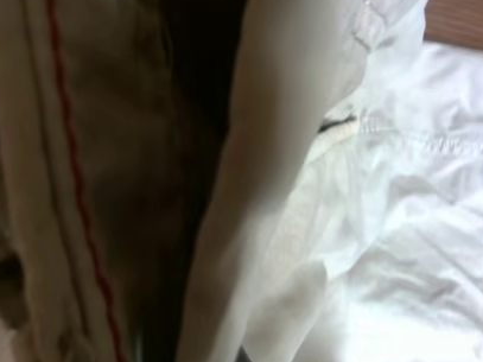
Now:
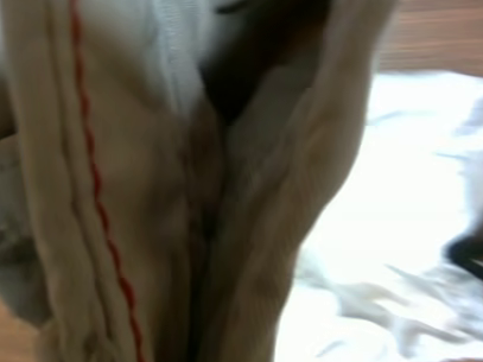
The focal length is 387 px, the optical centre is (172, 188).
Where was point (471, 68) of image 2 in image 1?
out of view
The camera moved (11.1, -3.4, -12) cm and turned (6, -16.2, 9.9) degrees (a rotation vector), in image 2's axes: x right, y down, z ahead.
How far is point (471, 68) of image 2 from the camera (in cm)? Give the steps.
In image 1: out of view, so can't triangulate
Depth by eye ~ 33.2 cm
